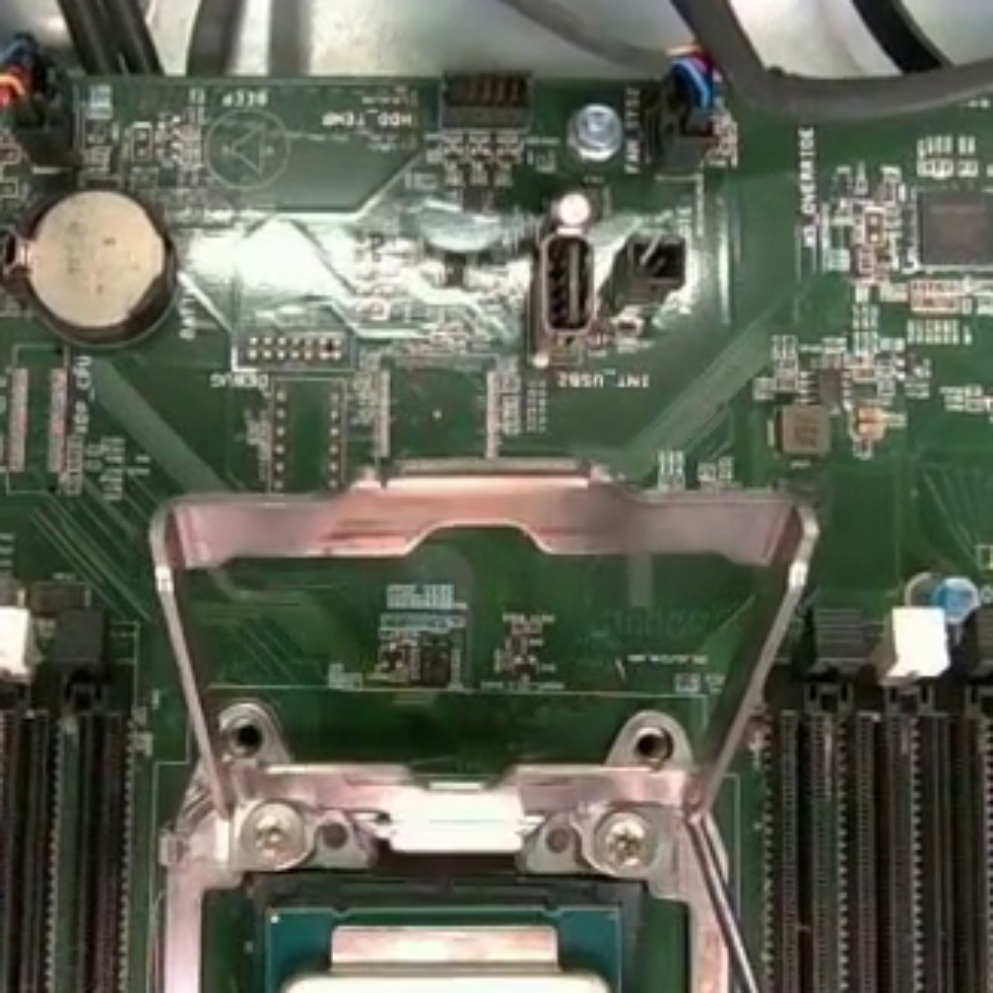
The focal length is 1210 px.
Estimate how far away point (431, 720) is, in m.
0.166
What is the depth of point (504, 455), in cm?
17.0
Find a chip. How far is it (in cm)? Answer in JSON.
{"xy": [954, 214], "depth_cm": 17.1}
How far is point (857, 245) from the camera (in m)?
0.172
